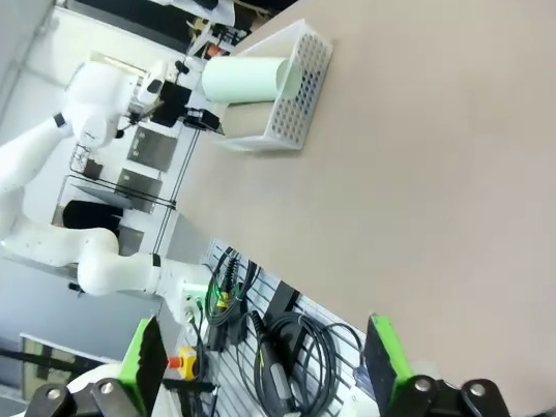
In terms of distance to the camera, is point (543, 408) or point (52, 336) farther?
point (52, 336)

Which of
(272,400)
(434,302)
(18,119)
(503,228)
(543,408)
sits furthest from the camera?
(18,119)

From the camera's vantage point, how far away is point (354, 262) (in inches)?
16.15

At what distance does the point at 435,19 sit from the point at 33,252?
3.325ft

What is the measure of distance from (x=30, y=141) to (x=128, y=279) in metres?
0.444

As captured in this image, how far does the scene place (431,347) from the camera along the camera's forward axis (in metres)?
0.290

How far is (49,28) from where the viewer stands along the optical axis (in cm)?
346.2

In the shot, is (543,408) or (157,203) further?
(157,203)

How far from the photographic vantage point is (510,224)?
26.1 centimetres

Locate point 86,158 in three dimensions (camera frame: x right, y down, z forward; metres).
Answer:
(-2.167, -0.573, 3.870)

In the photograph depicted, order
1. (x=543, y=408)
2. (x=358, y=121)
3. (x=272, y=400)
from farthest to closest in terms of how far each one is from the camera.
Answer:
(x=272, y=400)
(x=358, y=121)
(x=543, y=408)

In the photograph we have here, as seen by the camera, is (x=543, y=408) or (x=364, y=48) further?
(x=364, y=48)

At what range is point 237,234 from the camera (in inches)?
27.48

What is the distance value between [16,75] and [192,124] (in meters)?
4.011

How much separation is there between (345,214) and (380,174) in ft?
0.219

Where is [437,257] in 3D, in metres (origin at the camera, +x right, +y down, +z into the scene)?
(0.144, 0.043, 0.318)

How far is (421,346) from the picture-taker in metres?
0.300

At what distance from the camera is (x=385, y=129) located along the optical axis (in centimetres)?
43.0

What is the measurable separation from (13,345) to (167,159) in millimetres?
2948

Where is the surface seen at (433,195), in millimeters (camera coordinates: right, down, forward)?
(149, -13, 342)

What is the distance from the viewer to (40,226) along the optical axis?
0.865m

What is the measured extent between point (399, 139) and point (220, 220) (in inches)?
18.95

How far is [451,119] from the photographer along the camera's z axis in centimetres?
34.4
